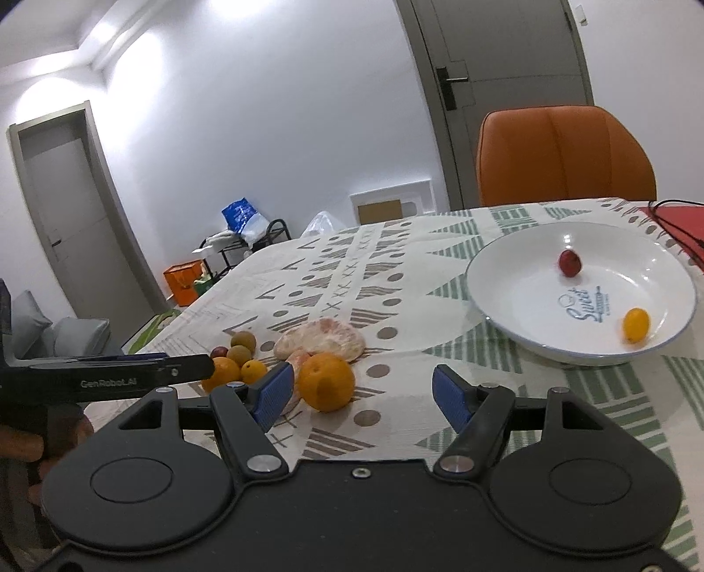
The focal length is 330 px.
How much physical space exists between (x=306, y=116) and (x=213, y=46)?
0.853m

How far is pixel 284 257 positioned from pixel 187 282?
7.167ft

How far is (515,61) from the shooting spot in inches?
46.83

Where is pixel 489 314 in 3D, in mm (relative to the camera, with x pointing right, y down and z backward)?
(88, 17, -216)

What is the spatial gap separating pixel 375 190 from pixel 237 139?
3.094 feet

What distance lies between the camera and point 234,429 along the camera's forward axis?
6.7 centimetres

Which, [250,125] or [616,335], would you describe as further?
[250,125]

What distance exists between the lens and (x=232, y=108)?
1.688m

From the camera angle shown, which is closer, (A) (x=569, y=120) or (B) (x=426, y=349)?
(B) (x=426, y=349)

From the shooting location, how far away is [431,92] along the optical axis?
1.404m

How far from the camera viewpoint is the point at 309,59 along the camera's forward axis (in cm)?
144.3

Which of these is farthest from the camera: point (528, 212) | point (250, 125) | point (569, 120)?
point (250, 125)

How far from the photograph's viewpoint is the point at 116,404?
0.288 meters

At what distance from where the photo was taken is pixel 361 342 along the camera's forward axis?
0.910 feet

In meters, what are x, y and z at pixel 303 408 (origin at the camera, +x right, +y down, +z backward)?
(-0.044, 0.089, -0.237)

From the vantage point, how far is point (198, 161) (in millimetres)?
1935

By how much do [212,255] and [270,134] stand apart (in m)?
0.955

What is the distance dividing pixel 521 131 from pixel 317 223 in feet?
4.242

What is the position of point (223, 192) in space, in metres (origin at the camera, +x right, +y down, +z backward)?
(-0.938, -0.665, -2.019)

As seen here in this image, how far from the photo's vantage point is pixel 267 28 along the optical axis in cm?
137.2

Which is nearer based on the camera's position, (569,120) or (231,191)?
(569,120)

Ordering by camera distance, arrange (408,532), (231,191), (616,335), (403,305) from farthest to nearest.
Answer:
(231,191)
(403,305)
(616,335)
(408,532)

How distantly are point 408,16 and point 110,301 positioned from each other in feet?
9.412
